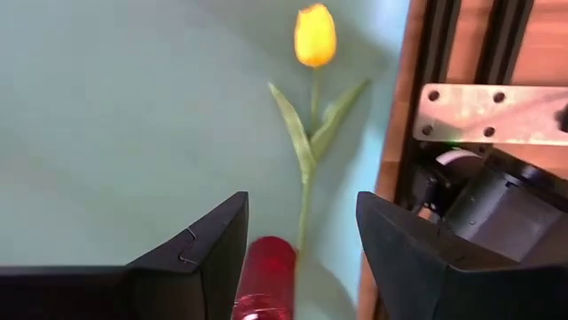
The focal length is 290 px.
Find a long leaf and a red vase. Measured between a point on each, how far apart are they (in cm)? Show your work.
Long leaf: pixel (296, 132), depth: about 28.5 cm
Red vase: pixel (264, 294), depth: about 26.3 cm
Offset across the image: about 15.4 cm
Depth offset = 28.5 - 26.3 = 2.2 cm
Straight-line distance = sqrt(offset across the image^2 + depth offset^2) = sqrt(15.4^2 + 2.2^2) = 15.6 cm
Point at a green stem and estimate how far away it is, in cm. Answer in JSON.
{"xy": [314, 127], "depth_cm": 28.6}
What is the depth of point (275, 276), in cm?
28.1
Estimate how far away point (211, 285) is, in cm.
6.2
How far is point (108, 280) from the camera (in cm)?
3.3
